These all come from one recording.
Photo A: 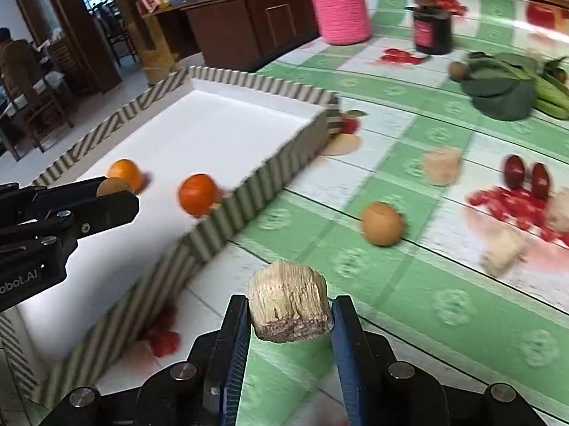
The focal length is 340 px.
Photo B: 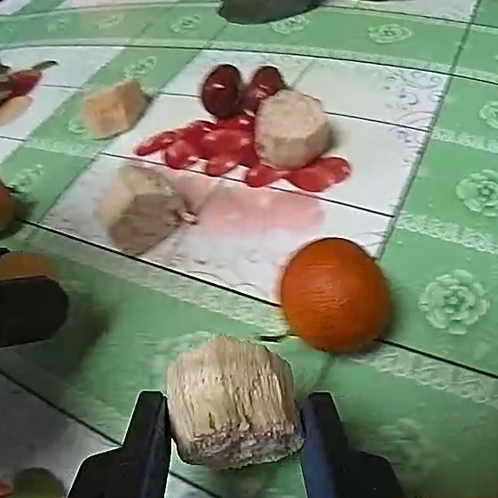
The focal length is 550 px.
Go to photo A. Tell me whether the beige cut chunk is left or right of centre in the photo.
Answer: Right
